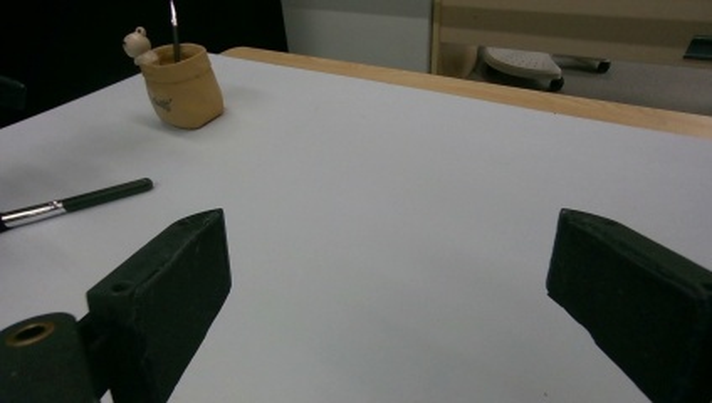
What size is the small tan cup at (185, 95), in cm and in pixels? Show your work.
Physical size ~ 10.1 cm
Edges: (167, 46), (196, 126)
Apparent size = sqrt((196 - 167)**2 + (126 - 46)**2) = 85 px
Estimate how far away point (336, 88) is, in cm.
48.5
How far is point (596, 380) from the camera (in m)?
0.184
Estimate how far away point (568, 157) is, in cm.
32.9
